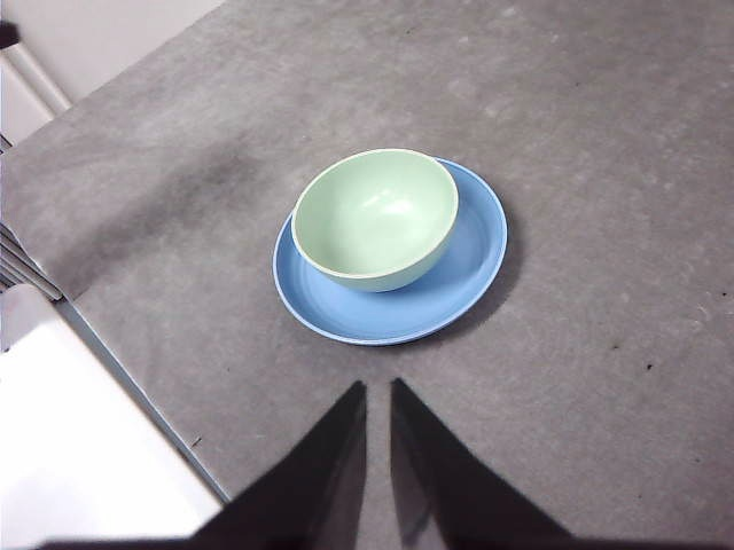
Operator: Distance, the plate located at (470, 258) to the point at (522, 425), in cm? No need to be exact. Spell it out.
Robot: Fourteen centimetres
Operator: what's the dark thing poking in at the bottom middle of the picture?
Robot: the gripper's two pointed fingertips
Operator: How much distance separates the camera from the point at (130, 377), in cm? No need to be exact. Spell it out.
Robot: Forty-four centimetres
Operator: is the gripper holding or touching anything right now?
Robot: no, it looks empty
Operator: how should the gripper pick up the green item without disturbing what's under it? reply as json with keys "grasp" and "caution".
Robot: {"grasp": "pinch the rim with one finger inside and one outside, then lift straight up", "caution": "grip gently and avoid dragging the blue dish underneath"}
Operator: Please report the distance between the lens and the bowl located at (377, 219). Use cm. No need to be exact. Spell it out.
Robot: Forty-seven centimetres
